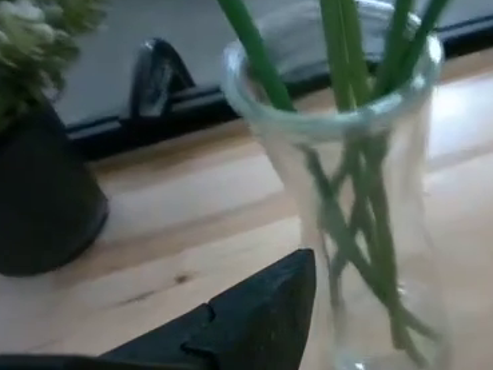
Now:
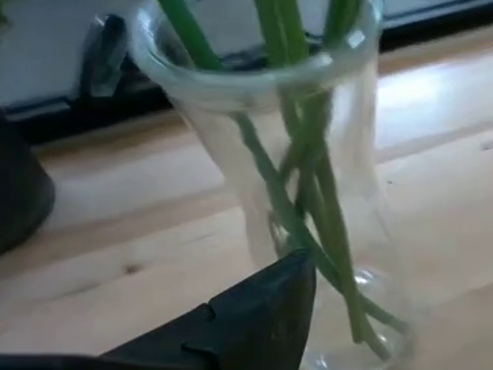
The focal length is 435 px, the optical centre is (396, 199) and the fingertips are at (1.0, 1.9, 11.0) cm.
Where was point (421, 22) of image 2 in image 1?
[452, 38]
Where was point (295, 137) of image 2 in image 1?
[355, 166]
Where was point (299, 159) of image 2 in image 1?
[356, 185]
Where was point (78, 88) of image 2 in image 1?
[129, 109]
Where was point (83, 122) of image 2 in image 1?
[134, 139]
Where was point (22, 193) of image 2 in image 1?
[82, 206]
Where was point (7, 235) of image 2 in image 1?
[69, 246]
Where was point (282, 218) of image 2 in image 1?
[334, 236]
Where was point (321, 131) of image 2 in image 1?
[378, 161]
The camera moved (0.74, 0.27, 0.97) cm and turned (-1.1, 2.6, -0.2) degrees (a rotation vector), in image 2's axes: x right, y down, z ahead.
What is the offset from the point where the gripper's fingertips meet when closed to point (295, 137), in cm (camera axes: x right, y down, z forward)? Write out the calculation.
Match in image 1: (355, 166)
Lens distortion: small
Without the rotation = (355, 166) rotated by (1.1, -2.6, 0.2) degrees = (335, 157)
Disparity in x = 335 - 295 = 40 px
Pixels from centre = 335 - 396 = -61 px
Depth = (focal length × move right - pixels from centre × move ahead) / disparity = (435 × 0.74 - (-61) × 0.97) / 40 = (321.9 - (-59.17)) / 40 = 381.07 / 40 = 9.5 cm
Right of the camera = (x - centre x) × depth / focal length = (295 - 396) × 9.5 / 435 = -2.2 cm
Down from the camera = (y - centre y) × depth / focal length = (137 - 199) × 9.5 / 435 = -1.4 cm
Offset = (right, down, depth) - fingertips = (-2.2, -1.4, 9.5) - (1.0, 1.9, 11.0) = (-3.2, -3.3, -1.5) cm
If I closed now, would that point be between the fingertips? no
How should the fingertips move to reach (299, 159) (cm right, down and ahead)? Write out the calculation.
Match in image 1: (356, 185)
Lens distortion: small
Without the rotation = (356, 185) rotated by (1.1, -2.6, 0.2) degrees = (336, 176)
Disparity in x = 336 - 299 = 37 px
Pixels from centre = 336 - 396 = -60 px
Depth = (focal length × move right - pixels from centre × move ahead) / disparity = (435 × 0.74 - (-60) × 0.97) / 37 = (321.9 - (-58.2)) / 37 = 380.1 / 37 = 10.3 cm
Right of the camera = (x - centre x) × depth / focal length = (299 - 396) × 10.3 / 435 = -2.3 cm
Down from the camera = (y - centre y) × depth / focal length = (159 - 199) × 10.3 / 435 = -0.9 cm
Offset = (right, down, depth) - fingertips = (-2.3, -0.9, 10.3) - (1.0, 1.9, 11.0) = (-3.3, -2.8, -0.7) cm
If I closed now, would that point be between the fingertips? no
